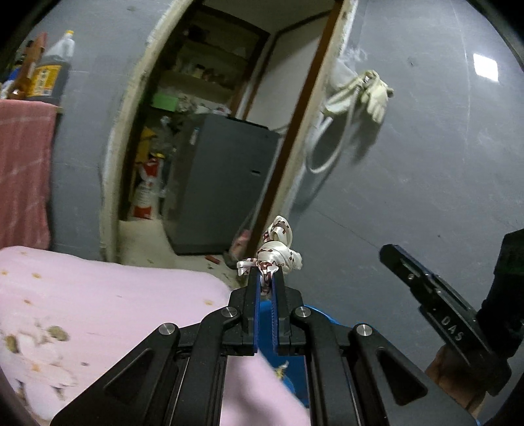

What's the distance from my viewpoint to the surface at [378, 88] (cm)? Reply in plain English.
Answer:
Measured from the camera, the surface at [378, 88] is 56.2cm away.
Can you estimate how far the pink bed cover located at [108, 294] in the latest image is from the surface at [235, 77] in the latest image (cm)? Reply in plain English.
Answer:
distance from the surface at [235, 77] in the latest image to the pink bed cover located at [108, 294] in the latest image is roughly 206.2cm
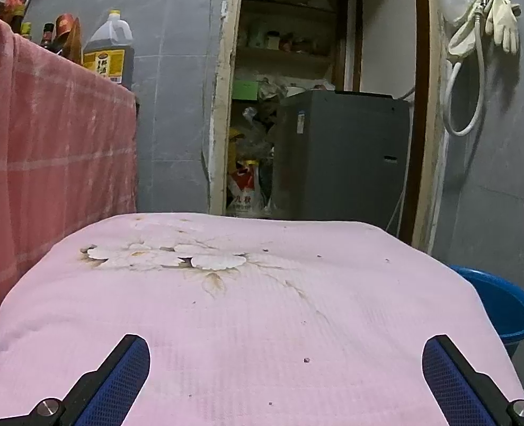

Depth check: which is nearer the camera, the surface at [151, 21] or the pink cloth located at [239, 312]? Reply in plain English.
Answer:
Between the surface at [151, 21] and the pink cloth located at [239, 312], the one closer to the camera is the pink cloth located at [239, 312].
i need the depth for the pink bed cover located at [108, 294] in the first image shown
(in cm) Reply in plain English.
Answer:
The pink bed cover located at [108, 294] in the first image shown is at a depth of 19.3cm.
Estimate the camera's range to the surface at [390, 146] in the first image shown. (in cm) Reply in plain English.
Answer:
In camera coordinates, the surface at [390, 146] in the first image shown has a depth of 60.9cm.
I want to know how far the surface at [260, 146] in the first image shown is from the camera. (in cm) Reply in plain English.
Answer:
From where the picture was taken, the surface at [260, 146] in the first image shown is about 113.8cm away.
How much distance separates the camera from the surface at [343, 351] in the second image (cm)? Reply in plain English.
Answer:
From where the picture was taken, the surface at [343, 351] in the second image is about 17.3cm away.
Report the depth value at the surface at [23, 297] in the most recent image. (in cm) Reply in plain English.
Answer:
The estimated depth of the surface at [23, 297] in the most recent image from the camera is 21.0cm.
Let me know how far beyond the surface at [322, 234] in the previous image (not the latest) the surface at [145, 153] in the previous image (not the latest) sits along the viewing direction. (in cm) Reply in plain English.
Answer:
The extra depth of the surface at [145, 153] in the previous image (not the latest) over the surface at [322, 234] in the previous image (not the latest) is 40.9cm.
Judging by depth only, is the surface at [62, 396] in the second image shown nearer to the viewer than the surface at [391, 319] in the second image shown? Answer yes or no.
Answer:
yes
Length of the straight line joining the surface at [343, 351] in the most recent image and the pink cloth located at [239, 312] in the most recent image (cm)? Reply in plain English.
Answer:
The distance separating the surface at [343, 351] in the most recent image and the pink cloth located at [239, 312] in the most recent image is roughly 7.4cm.
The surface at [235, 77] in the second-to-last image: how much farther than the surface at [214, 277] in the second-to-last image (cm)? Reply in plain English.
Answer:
The front-to-back separation from the surface at [214, 277] in the second-to-last image back to the surface at [235, 77] in the second-to-last image is 125.5cm.
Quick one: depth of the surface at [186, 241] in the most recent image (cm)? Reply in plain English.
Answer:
The range from the camera to the surface at [186, 241] in the most recent image is 38.1cm.
